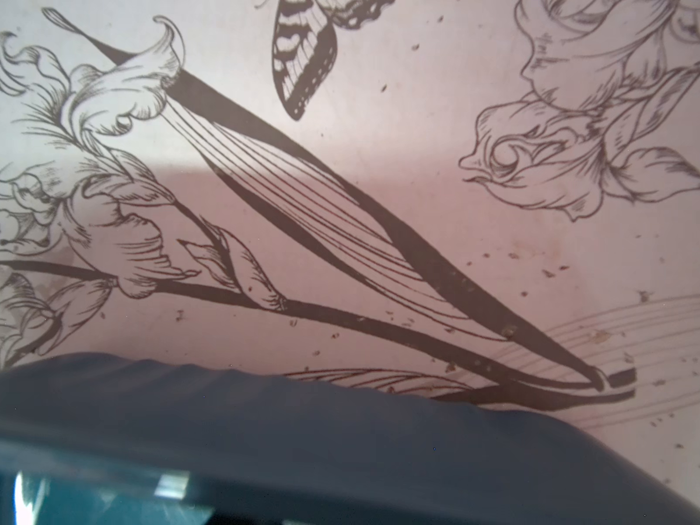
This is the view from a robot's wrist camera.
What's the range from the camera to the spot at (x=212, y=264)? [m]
approximately 0.109 metres

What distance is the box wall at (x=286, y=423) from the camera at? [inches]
approximately 3.0 inches

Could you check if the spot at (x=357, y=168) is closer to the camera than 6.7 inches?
yes

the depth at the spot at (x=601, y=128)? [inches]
approximately 4.0 inches

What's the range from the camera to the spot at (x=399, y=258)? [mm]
approximately 106 millimetres

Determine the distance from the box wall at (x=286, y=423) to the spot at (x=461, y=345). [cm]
approximately 6.4 centimetres

